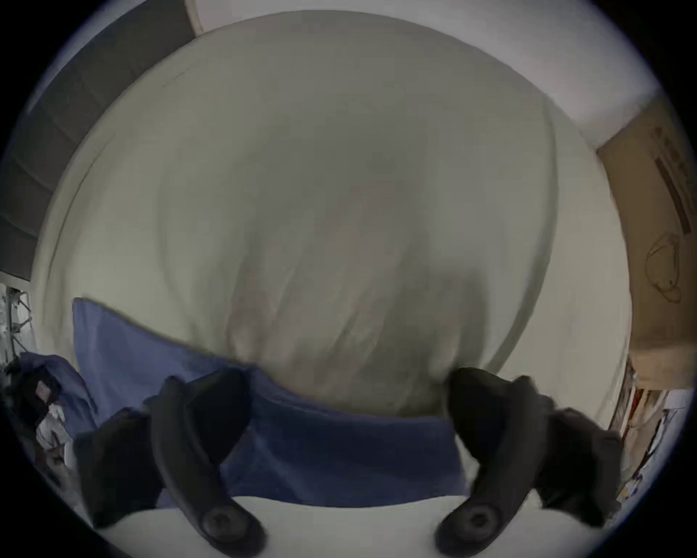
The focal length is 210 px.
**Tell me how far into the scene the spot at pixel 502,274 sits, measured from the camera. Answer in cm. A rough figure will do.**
9 cm

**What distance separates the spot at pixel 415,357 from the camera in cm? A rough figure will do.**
8 cm

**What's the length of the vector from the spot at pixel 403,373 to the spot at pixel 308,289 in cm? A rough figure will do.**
6 cm

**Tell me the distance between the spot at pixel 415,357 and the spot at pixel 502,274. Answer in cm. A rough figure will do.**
6 cm

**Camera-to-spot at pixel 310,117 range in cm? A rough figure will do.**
10 cm

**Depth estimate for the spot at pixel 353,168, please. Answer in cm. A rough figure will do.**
9 cm

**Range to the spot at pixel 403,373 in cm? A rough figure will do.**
8 cm

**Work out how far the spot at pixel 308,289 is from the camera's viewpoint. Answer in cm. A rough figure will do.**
8 cm

